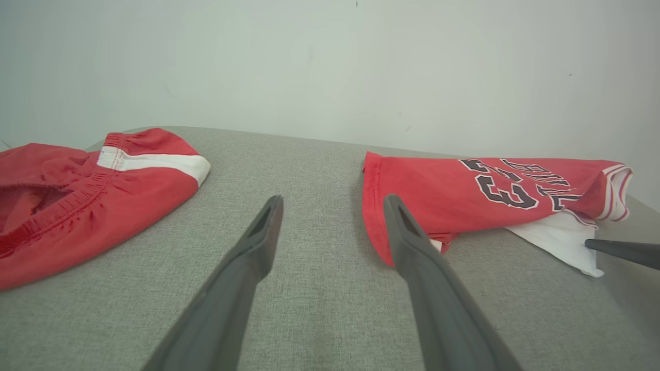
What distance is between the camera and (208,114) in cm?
59.7

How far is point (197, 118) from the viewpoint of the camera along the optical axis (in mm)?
602

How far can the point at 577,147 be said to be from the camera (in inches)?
27.29

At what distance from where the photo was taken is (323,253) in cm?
22.7

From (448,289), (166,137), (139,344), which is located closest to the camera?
(448,289)

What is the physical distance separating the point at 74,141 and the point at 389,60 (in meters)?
0.819

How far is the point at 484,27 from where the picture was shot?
1.741 feet

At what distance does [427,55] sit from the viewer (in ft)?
1.822

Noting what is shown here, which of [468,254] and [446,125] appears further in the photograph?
[446,125]

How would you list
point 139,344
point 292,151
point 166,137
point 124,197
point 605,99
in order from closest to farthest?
point 139,344, point 124,197, point 166,137, point 292,151, point 605,99

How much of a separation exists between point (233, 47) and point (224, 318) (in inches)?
24.16

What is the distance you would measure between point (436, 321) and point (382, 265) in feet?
0.544

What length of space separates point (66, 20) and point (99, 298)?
0.667 metres

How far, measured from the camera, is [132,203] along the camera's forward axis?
222mm

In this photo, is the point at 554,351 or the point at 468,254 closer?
the point at 554,351

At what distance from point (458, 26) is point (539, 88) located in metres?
0.278

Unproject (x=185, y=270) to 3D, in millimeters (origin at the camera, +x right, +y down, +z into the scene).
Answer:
(-118, 60, 199)

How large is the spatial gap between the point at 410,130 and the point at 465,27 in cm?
24.6

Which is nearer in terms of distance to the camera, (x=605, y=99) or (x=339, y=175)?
(x=339, y=175)

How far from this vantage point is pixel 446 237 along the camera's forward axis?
0.843 feet

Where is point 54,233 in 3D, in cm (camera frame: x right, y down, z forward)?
(-23.6, 3.1, 19.9)

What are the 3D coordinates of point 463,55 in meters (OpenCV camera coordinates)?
(0.305, -0.324, 0.558)

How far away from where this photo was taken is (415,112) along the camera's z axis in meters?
0.621
